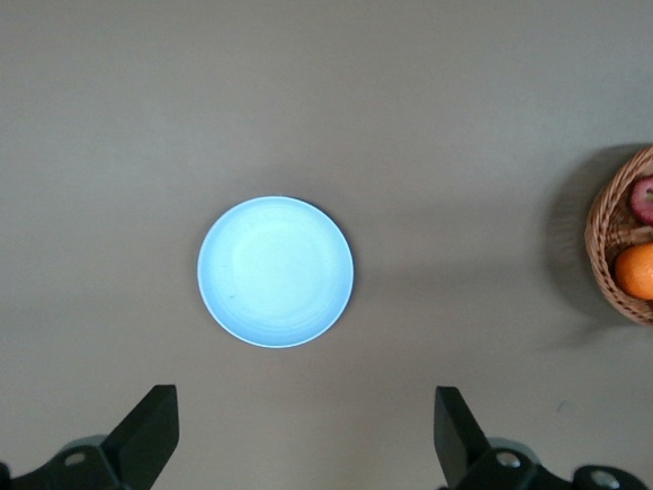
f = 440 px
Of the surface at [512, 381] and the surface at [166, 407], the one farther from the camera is the surface at [512, 381].
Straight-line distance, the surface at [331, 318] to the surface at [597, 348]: 15.1 inches.
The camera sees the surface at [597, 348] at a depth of 24.0 inches.
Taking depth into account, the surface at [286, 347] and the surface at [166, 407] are 18.4 inches apart.
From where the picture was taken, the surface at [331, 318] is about 22.6 inches away.
